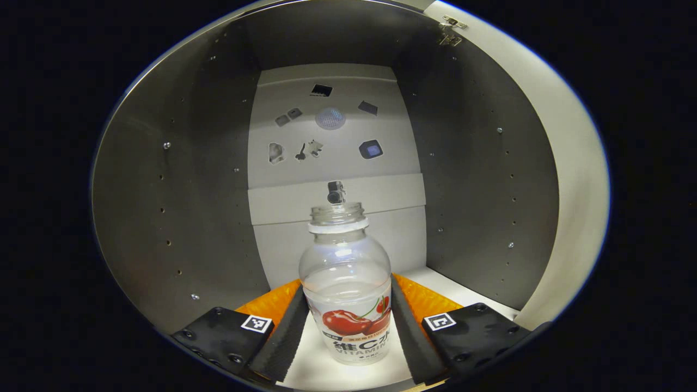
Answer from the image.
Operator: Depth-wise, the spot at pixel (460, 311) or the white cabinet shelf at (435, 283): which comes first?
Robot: the spot at pixel (460, 311)
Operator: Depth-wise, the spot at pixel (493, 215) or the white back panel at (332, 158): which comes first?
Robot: the spot at pixel (493, 215)
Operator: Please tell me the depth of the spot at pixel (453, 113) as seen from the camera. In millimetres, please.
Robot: 222 millimetres
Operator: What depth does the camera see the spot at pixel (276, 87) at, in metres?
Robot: 0.323 metres
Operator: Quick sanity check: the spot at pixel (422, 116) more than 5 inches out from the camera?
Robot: yes
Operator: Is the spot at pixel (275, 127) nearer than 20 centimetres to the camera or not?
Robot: no
